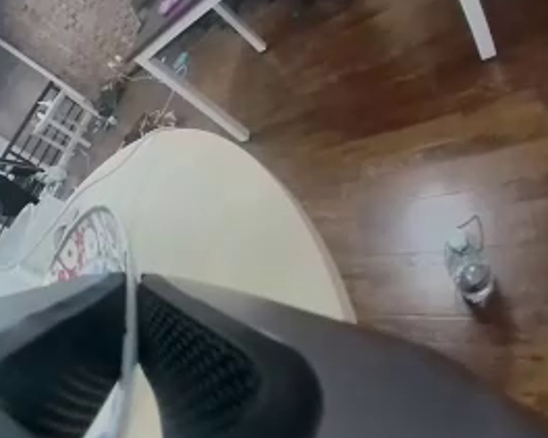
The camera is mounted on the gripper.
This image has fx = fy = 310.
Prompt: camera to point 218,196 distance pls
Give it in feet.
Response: 1.1

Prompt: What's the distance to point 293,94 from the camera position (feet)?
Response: 4.9

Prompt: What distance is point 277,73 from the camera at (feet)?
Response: 5.4

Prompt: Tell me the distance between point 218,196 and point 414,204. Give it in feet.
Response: 2.6

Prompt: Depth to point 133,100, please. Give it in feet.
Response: 10.1

